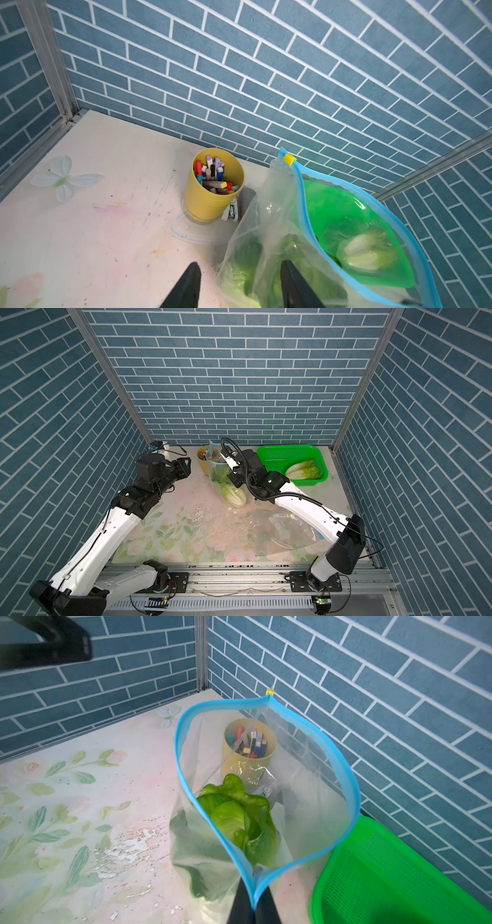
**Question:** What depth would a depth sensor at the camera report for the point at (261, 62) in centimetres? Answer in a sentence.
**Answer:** The estimated depth of the point at (261, 62) from the camera is 42.8 cm.

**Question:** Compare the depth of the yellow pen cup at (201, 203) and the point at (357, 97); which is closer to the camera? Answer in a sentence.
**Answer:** Comparing how far the yellow pen cup at (201, 203) and the point at (357, 97) are from the camera, the nearer is the yellow pen cup at (201, 203).

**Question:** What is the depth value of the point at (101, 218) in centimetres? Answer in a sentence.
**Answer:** The distance between the lens and the point at (101, 218) is 34.7 cm.

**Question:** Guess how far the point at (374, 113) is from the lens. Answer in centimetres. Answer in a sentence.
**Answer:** Measured from the camera, the point at (374, 113) is 52.8 cm away.

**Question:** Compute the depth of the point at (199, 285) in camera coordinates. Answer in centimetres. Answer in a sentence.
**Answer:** The depth of the point at (199, 285) is 8.3 cm.

